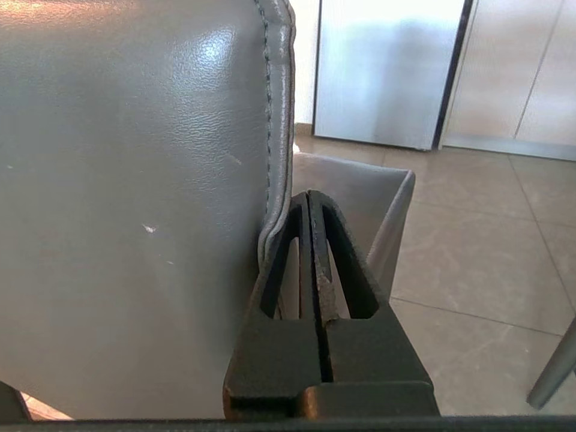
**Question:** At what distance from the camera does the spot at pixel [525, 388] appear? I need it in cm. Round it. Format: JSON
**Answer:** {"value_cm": 91}

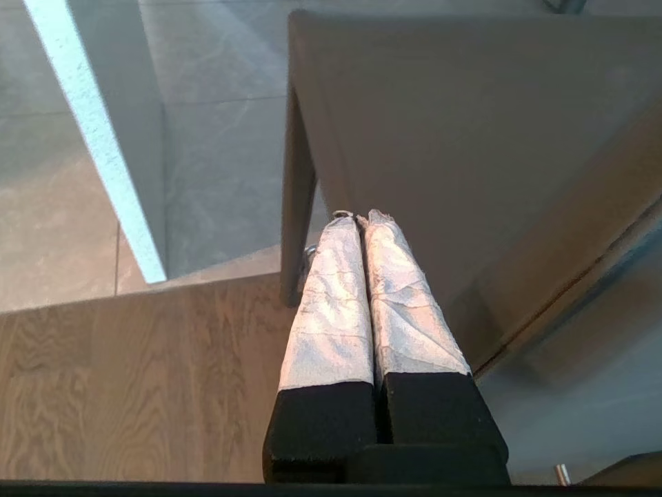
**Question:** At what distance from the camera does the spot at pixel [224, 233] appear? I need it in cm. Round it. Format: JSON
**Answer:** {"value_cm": 100}

